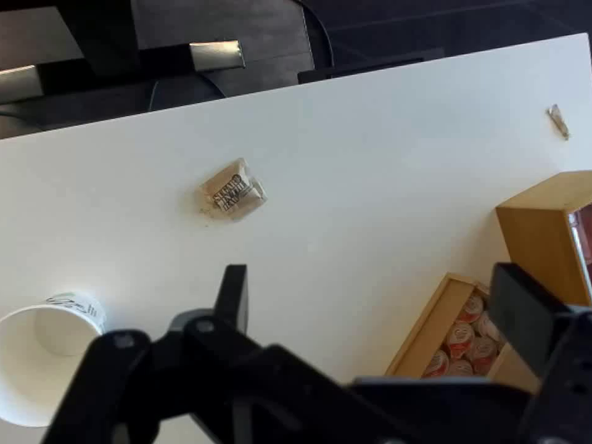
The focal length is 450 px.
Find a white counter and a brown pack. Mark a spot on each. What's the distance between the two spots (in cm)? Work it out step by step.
White counter: pixel (382, 154), depth ≈ 49.4 cm
Brown pack: pixel (232, 192), depth ≈ 44.7 cm
Offset across the image ≈ 16.5 cm
Depth offset = 49.4 - 44.7 = 4.7 cm
Distance = √(offset across the image² + depth offset²) = √(16.5² + 4.7²) = 17.2 cm
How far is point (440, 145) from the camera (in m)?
0.510
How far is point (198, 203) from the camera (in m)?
0.449
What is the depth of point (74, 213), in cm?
42.0
